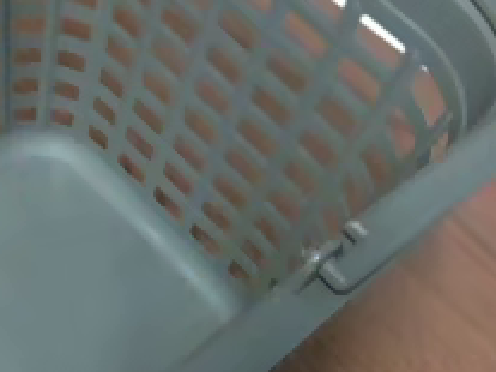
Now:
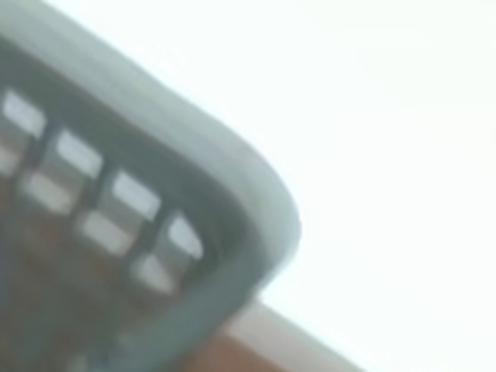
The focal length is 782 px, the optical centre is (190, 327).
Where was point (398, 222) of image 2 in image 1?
out of view
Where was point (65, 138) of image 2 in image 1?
out of view
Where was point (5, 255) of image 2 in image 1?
[243, 94]
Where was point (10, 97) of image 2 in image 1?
out of view
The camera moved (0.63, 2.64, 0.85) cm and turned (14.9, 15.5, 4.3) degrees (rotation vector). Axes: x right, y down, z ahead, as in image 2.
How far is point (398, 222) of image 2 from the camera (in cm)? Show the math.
In image 1: out of view, so can't triangulate
Depth by eye: about 64.8 cm
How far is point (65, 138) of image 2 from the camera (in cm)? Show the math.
In image 1: out of view, so can't triangulate
Depth by eye: about 36.2 cm
